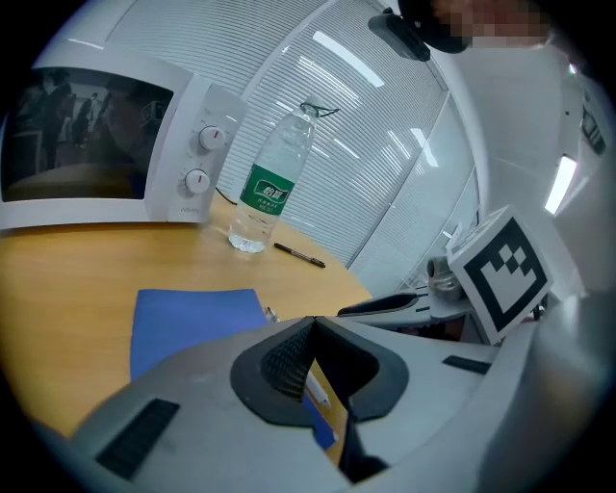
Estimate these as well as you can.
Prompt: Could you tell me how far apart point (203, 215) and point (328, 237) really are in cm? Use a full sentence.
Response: The 3D distance between point (203, 215) and point (328, 237) comes to 79.0 cm.

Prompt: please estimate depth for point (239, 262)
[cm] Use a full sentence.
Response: Looking through the camera, point (239, 262) is about 24.9 cm away.

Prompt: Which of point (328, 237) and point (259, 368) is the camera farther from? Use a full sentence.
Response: Between point (328, 237) and point (259, 368), the greater distance from the camera belongs to point (328, 237).

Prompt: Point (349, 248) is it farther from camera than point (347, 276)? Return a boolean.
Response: True

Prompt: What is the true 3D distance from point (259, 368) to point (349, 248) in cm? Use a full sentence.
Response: The estimated distance from point (349, 248) to point (259, 368) is 108.3 cm.

